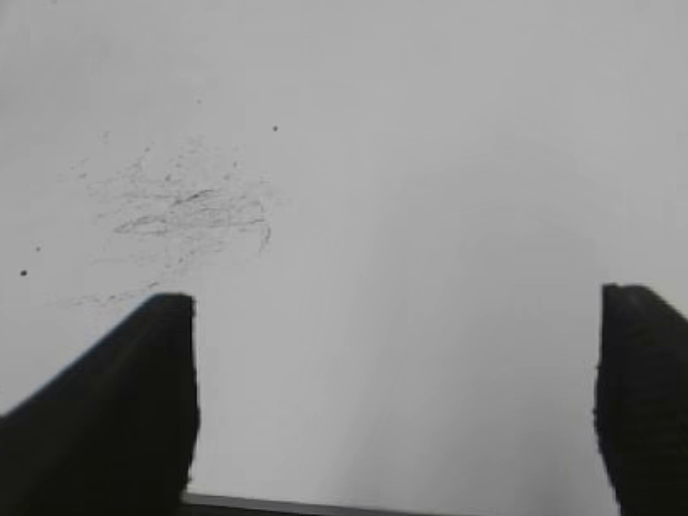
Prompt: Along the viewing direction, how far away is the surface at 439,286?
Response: Close to 39.0cm.

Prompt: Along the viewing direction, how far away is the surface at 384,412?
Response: Close to 36.1cm.

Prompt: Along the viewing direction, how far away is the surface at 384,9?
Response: Close to 48.5cm.

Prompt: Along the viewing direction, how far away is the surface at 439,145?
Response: Close to 43.2cm.

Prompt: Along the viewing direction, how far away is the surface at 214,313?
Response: Close to 38.7cm.

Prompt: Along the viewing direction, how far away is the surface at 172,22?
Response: Close to 48.3cm.

